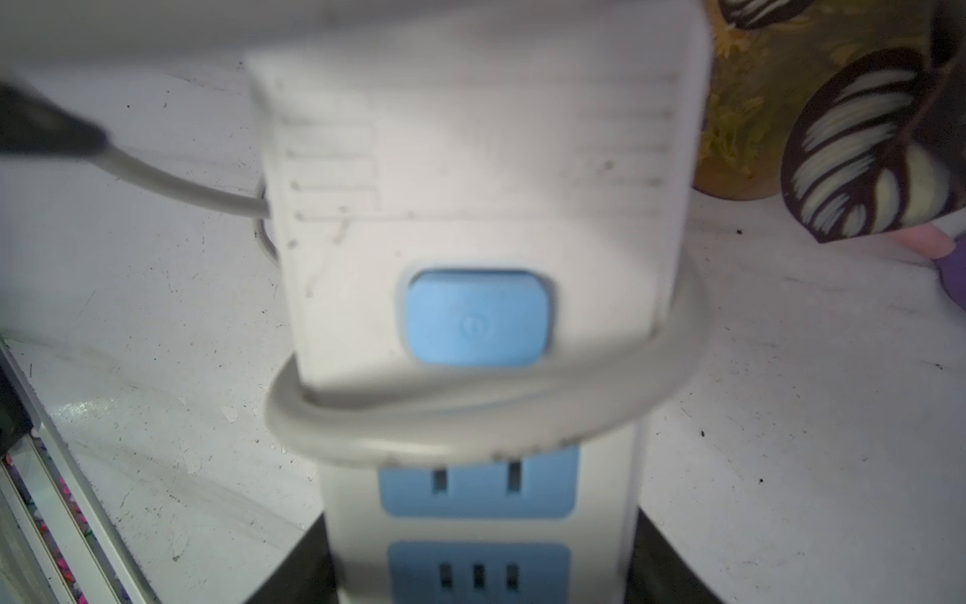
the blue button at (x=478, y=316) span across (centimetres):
1.5
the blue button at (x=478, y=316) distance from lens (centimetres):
5.2
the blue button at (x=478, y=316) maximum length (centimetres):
2.3
